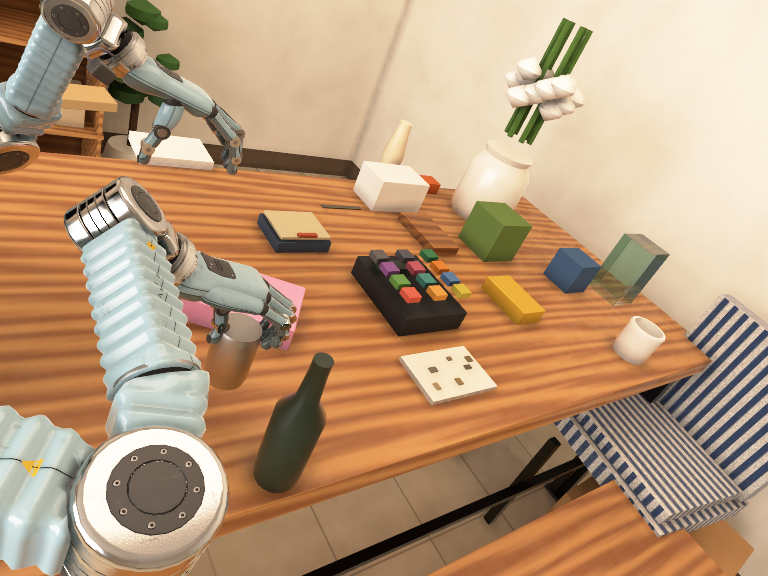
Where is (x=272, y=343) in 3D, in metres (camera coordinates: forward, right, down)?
(0.711, -0.149, 0.074)

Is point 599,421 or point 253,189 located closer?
point 253,189

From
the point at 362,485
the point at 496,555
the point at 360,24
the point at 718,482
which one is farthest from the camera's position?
the point at 360,24

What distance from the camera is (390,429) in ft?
2.982

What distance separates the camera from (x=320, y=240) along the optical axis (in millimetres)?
1262

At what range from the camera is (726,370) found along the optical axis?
1570 mm

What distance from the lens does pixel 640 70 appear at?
80.77 inches

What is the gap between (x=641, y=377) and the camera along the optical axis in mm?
1369

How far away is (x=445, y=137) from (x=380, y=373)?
215.3 centimetres

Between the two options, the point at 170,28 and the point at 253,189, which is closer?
the point at 253,189

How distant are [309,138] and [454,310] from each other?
2.432 meters

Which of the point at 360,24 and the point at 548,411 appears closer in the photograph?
the point at 548,411

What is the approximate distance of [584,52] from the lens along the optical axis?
223.1 centimetres

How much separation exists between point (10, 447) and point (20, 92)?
61.2 centimetres

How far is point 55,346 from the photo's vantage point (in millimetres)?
794

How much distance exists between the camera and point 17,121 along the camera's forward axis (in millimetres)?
751

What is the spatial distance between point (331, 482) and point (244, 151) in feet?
8.906

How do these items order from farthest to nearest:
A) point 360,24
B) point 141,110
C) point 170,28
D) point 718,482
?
point 360,24 → point 141,110 → point 170,28 → point 718,482

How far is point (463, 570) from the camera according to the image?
105.5 cm

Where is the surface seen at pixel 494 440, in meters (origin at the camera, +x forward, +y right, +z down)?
(1.040, 0.216, 0.298)

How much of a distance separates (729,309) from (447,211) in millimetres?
891

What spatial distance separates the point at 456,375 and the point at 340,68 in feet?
8.376

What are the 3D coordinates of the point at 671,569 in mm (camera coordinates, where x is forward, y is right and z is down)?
(1256, 678, 664)
